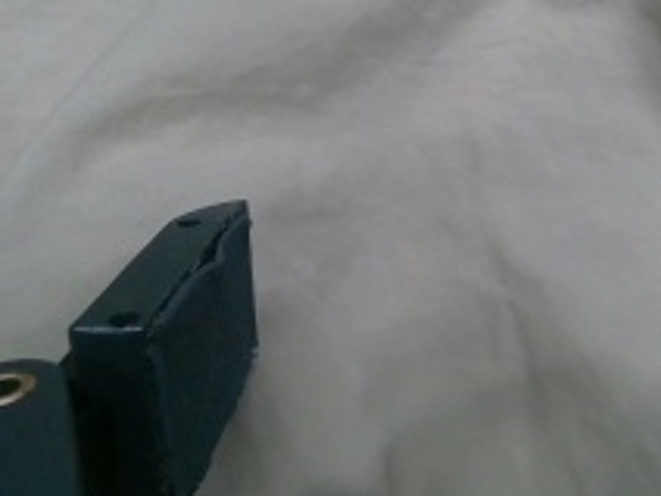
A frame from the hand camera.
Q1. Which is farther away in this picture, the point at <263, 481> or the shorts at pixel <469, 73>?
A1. the shorts at pixel <469, 73>

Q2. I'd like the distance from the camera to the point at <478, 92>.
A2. 15.7 centimetres

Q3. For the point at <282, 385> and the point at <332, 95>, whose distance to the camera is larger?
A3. the point at <332, 95>

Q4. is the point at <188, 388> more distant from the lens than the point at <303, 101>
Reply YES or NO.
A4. NO

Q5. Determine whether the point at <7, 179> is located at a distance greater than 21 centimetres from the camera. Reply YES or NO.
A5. NO

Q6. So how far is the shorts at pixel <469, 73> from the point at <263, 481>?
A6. 10.1 centimetres

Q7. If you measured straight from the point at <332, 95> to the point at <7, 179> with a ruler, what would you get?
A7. 7.3 centimetres

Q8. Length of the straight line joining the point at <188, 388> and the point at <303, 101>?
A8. 9.4 centimetres

